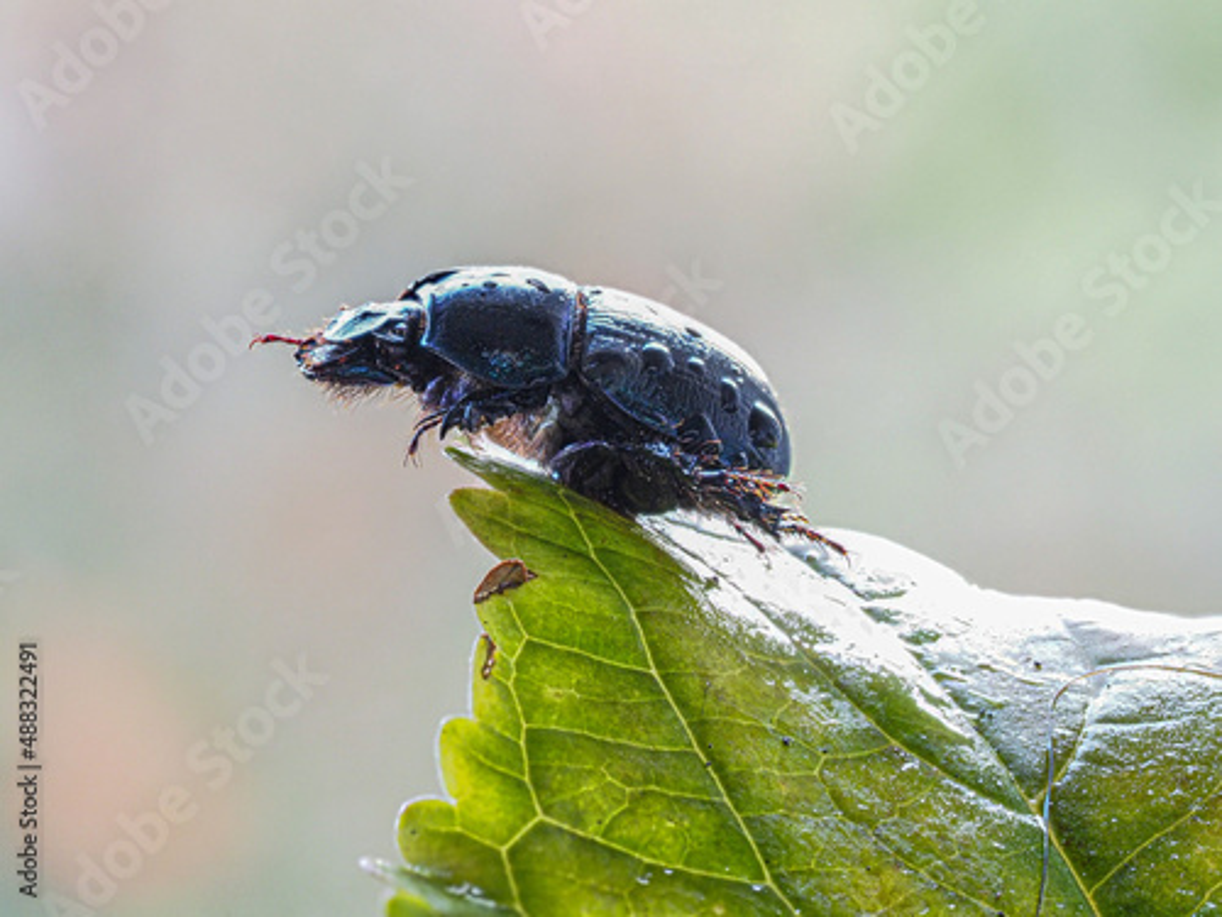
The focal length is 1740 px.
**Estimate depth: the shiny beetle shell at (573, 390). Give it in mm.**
The camera is 63 millimeters from the shiny beetle shell at (573, 390).

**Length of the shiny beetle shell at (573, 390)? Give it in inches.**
Around 0.7 inches long.

